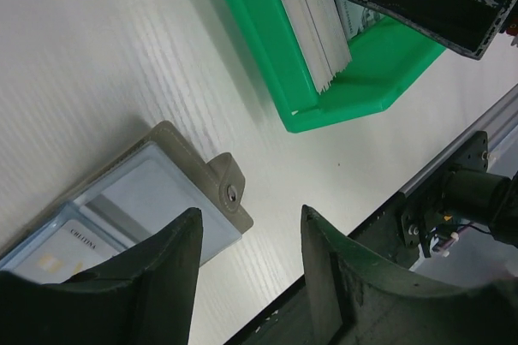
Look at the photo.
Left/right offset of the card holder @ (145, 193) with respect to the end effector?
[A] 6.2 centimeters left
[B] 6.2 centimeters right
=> [A]
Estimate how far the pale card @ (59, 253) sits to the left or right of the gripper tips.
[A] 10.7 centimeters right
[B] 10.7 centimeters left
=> [B]
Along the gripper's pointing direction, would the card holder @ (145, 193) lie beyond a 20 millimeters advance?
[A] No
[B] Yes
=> [B]
